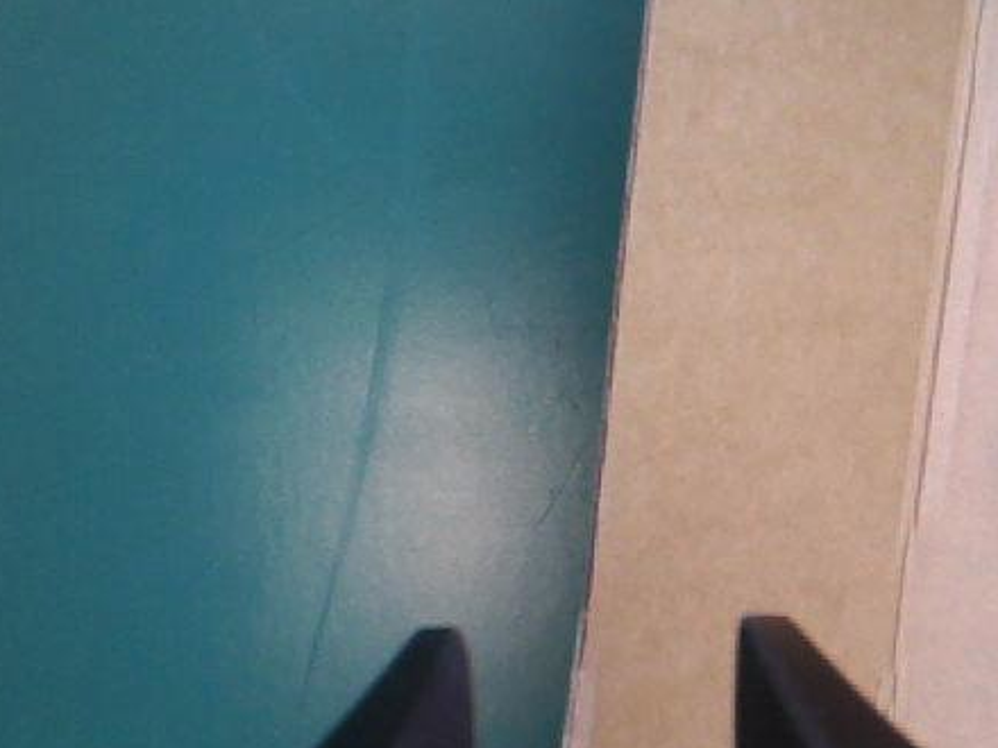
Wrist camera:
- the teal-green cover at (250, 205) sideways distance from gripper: 9.1 cm left
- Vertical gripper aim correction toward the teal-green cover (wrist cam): up
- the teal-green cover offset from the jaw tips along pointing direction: 19.9 cm
